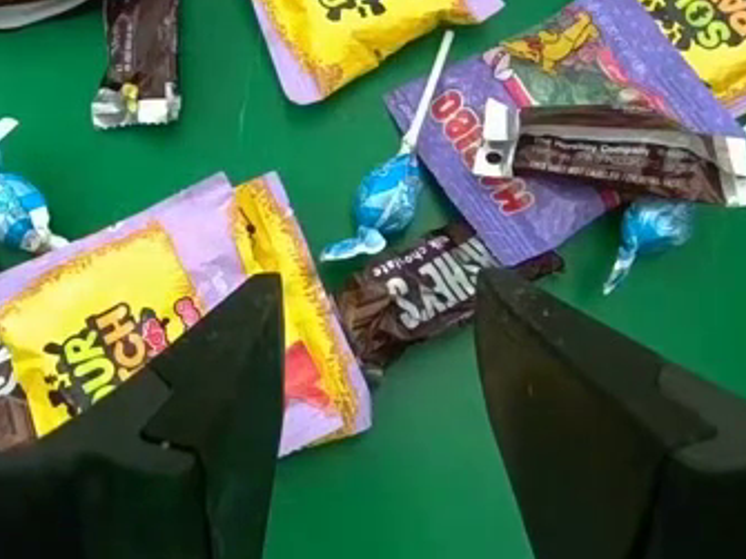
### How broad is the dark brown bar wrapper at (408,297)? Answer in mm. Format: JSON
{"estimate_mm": 26}

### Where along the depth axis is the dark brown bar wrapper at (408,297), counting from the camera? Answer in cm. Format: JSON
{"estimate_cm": 20.1}

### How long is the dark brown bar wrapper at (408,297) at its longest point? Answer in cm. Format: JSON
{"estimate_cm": 4.8}

